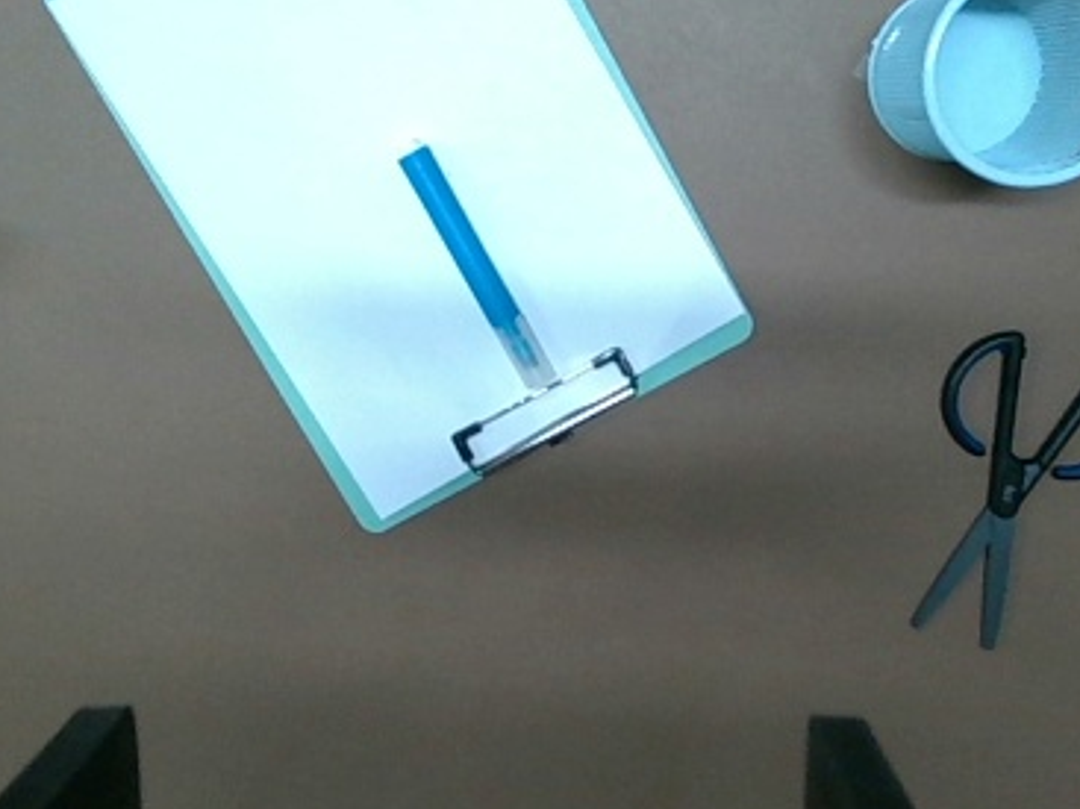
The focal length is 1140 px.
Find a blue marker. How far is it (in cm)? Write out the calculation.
Location: (422, 172)
Opposite edges: (412, 154), (544, 386)
Size in pixels = sqrt((544 - 412)^2 + (386 - 154)^2) = 267 px
Actual size ≈ 12.9 cm
Distance from the camera = focal length * actual size / size in pixels = 1140 * 12.9 / 267 = 55.1 cm
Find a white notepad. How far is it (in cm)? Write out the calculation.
Location: (357, 1)
Opposite edges: (210, 270), (601, 36)
Size in pixels = sqrt((601 - 210)^2 + (270 - 36)^2) = 456 px
Actual size ≈ 22.1 cm
Distance from the camera = focal length * actual size / size in pixels = 1140 * 22.1 / 456 = 55.2 cm
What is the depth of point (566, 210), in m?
0.55
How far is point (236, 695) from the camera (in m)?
0.60
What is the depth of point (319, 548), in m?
0.58
